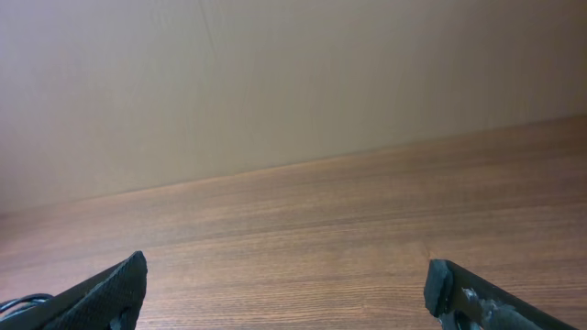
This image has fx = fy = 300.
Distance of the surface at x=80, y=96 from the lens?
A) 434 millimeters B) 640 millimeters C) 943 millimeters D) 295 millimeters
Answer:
B
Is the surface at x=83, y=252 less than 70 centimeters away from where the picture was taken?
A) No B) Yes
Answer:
B
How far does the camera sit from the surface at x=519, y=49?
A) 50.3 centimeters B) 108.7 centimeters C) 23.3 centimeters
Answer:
A
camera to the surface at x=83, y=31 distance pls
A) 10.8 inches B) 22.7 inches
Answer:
B
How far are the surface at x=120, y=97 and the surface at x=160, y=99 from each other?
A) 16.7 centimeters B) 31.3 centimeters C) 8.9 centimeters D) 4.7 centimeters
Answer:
C
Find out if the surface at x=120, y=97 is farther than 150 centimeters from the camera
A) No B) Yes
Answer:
A
